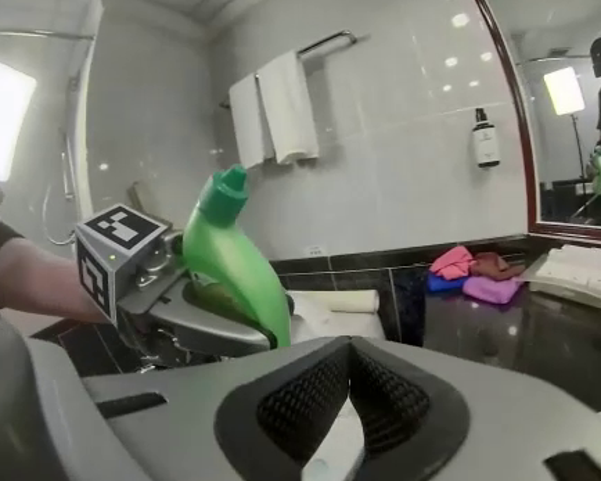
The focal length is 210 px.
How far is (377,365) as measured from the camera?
8.2 cm

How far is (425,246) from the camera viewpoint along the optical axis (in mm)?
592

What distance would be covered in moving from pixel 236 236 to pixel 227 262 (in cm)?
2.1

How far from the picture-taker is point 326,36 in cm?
51.0

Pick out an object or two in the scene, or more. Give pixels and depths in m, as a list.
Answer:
- bottle (236, 265): 0.154 m

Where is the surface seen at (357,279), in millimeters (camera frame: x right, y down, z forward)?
(212, 149, 758)

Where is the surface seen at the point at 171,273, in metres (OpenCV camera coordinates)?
(-0.118, 0.030, 0.183)

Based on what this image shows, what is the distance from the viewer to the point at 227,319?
158 mm

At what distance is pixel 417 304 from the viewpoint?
659mm

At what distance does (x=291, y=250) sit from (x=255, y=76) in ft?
2.279

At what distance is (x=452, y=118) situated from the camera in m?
0.442

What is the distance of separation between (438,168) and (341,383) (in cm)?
63.2

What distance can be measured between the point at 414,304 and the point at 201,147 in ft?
3.607

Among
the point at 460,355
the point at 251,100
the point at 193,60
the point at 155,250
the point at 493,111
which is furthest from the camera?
the point at 193,60

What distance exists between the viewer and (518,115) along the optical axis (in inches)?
12.63

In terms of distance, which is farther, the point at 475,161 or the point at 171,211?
the point at 171,211

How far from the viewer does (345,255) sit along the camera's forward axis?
757mm

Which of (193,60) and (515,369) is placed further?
(193,60)
